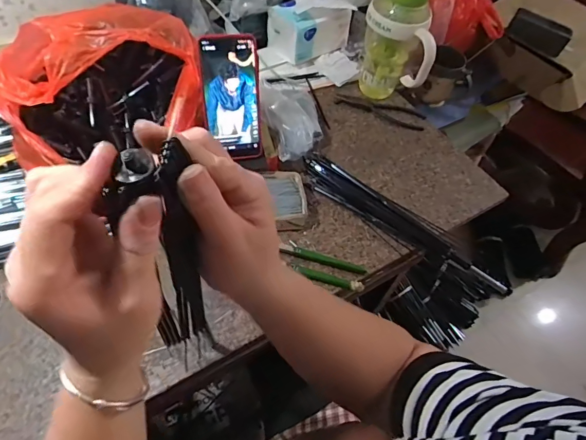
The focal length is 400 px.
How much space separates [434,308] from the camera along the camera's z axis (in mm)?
1334

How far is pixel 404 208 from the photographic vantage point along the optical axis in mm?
645

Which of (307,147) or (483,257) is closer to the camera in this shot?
(307,147)

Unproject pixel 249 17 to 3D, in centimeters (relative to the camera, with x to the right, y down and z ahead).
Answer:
(-8.7, -39.8, 79.6)

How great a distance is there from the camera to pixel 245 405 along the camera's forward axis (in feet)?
3.917

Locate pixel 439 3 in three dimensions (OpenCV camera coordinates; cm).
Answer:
(30.7, -45.3, 84.7)

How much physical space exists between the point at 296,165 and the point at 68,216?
512mm

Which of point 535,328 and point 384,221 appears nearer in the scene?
point 384,221

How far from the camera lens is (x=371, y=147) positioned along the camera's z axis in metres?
0.729

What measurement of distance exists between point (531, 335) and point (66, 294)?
162.6cm

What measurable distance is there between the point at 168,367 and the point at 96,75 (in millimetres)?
434

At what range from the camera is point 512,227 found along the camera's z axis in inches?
64.16

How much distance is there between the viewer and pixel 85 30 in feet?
1.762

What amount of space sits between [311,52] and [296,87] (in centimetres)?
8.2

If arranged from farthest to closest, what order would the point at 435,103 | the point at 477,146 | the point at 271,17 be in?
the point at 477,146 → the point at 435,103 → the point at 271,17

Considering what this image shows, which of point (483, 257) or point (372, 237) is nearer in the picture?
point (372, 237)

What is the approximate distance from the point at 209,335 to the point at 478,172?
1.756 ft

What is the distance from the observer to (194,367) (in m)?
0.482

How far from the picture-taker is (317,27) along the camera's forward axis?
2.548 feet

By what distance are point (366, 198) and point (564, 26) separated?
2.361 feet

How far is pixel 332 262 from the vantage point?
0.576m

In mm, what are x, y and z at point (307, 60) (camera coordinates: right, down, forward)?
(28, -319, 808)

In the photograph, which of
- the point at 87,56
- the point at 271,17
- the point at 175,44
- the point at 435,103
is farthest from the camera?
the point at 435,103
